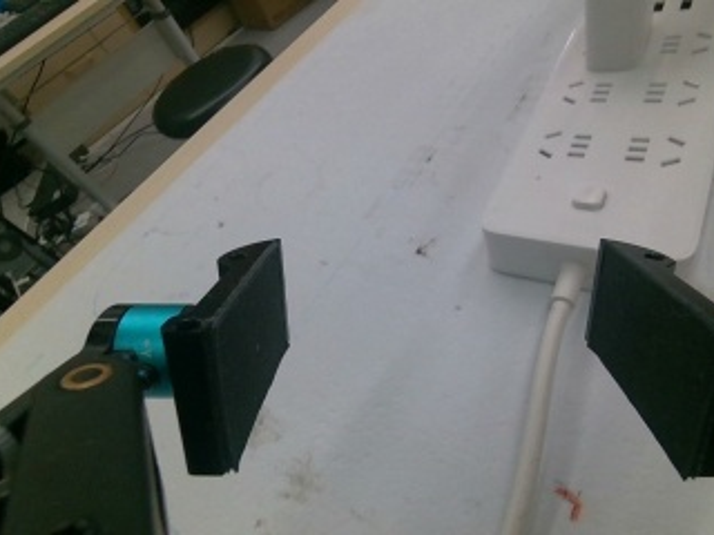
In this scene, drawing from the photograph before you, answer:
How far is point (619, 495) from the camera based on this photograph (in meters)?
0.154

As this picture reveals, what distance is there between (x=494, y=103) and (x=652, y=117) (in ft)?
0.380

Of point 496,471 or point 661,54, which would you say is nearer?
point 496,471

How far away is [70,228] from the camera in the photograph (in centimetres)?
174.2

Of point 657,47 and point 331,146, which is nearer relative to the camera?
point 657,47

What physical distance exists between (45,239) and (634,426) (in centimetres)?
196.9

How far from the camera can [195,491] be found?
0.217m

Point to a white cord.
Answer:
(541,402)

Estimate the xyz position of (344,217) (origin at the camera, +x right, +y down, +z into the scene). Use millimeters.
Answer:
(-7, -31, 297)

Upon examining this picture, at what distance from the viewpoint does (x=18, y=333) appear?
0.349 metres

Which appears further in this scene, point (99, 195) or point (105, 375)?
point (99, 195)

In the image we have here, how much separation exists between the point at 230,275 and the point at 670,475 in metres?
0.156

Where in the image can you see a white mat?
[369,168]

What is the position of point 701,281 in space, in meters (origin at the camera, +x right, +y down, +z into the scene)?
(0.142, 0.006, 0.187)

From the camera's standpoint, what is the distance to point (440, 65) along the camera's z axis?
1.201ft

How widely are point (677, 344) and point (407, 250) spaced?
18.8cm

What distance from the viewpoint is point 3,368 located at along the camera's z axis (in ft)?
1.076

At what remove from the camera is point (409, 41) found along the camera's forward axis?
0.411 metres

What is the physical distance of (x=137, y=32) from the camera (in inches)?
70.14
